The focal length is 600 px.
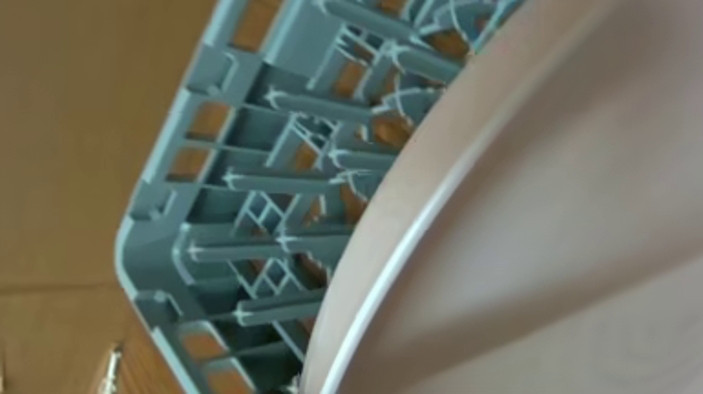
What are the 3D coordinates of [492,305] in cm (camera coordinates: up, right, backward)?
(-2.1, 2.7, -11.6)

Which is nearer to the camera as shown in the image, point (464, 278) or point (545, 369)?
point (464, 278)

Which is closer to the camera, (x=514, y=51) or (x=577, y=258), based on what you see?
(x=514, y=51)

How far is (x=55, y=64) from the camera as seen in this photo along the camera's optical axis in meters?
0.373

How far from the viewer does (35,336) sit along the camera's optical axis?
18.68 inches

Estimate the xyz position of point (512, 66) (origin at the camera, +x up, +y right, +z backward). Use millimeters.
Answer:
(16, 19, -74)

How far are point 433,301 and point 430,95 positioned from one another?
236mm

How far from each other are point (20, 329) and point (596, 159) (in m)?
0.484

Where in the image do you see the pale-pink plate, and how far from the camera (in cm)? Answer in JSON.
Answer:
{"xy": [629, 208], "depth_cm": 12.1}

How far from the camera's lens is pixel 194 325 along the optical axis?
1.202 feet

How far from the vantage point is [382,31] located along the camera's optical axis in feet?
1.103

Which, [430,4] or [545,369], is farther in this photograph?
[430,4]

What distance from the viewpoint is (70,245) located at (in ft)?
1.482

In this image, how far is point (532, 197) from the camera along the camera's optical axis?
107mm

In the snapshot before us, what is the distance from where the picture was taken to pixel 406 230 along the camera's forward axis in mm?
74

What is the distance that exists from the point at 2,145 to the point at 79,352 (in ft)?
0.742

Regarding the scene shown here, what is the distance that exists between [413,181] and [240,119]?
0.300 meters

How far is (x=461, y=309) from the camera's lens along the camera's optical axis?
0.112 meters
